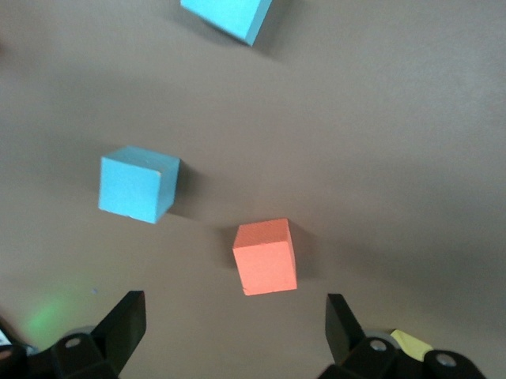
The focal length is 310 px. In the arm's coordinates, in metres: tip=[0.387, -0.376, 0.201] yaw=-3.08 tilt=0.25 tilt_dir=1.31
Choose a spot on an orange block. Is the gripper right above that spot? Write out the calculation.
Orange block: at (266, 256)
Where the gripper would land: (260, 188)
Error right in the picture: about 0.008 m
Error up in the picture: about -0.058 m
Picture right, in the arm's axes = (cos(yaw), sin(yaw)) = (cos(-3.08), sin(-3.08)) = (-0.998, -0.062)
Picture up, in the arm's axes = (-sin(yaw), cos(yaw)) = (0.062, -0.998)
Move = error right * picture right + error up * picture up = 0.008 * (-0.998, -0.062) + (-0.058) * (0.062, -0.998) = (-0.012, 0.057) m
Goal = tip + move = (0.387, -0.376) + (-0.012, 0.057) = (0.375, -0.319) m
Distance to move = sqrt((-0.012)^2 + 0.057^2) = 0.058 m
Lined up (within 0.02 m)? 0.058 >= 0.02, so no
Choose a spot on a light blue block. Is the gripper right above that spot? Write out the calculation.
Light blue block: at (136, 184)
Where the gripper would land: (260, 188)
Error right in the picture: about -0.122 m
Error up in the picture: about 0.023 m
Picture right, in the arm's axes = (cos(yaw), sin(yaw)) = (cos(-3.08), sin(-3.08)) = (-0.998, -0.062)
Picture up, in the arm's axes = (-sin(yaw), cos(yaw)) = (0.062, -0.998)
Move = error right * picture right + error up * picture up = -0.122 * (-0.998, -0.062) + 0.023 * (0.062, -0.998) = (0.123, -0.015) m
Goal = tip + move = (0.387, -0.376) + (0.123, -0.015) = (0.510, -0.391) m
Distance to move = sqrt(0.123^2 + (-0.015)^2) = 0.124 m
Lined up (within 0.02 m)? 0.124 >= 0.02, so no
